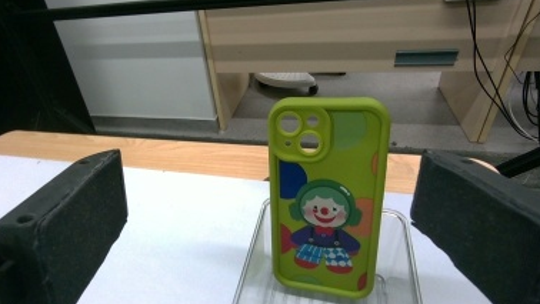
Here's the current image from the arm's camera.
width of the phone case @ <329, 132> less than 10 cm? yes
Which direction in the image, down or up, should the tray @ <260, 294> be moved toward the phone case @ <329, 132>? up
